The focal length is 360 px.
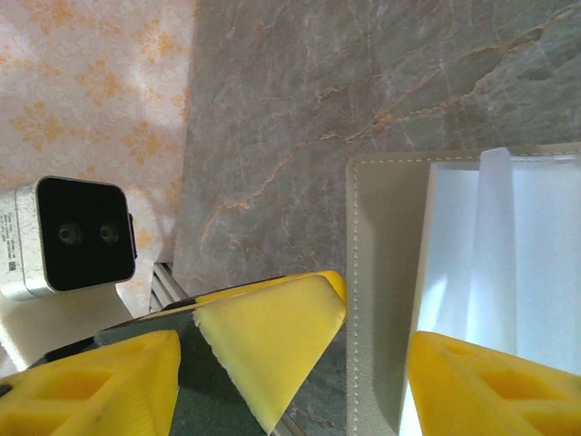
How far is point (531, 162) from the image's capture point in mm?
110

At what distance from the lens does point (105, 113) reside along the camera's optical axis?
47.6cm

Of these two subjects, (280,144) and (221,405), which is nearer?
(221,405)

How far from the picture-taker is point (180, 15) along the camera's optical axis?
0.502 meters

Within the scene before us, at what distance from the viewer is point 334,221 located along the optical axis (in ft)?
0.659

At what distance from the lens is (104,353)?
0.077m

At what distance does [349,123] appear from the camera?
0.194 metres

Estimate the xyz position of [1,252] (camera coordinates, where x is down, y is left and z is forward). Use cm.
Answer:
(1.4, 10.8, 12.9)

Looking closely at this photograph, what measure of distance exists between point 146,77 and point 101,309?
1.435 ft

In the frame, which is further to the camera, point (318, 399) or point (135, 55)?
point (135, 55)

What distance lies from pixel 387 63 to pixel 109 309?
0.558 feet

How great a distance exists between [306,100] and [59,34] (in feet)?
1.278

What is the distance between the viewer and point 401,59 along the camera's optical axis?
165 millimetres

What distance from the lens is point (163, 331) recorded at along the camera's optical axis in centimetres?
8.8

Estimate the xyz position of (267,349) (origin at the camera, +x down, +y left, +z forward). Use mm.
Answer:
(35, 7, 91)

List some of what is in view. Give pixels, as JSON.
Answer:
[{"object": "grey-green card holder", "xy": [381, 272]}]

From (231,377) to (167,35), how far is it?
532mm

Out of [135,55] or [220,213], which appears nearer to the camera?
[220,213]
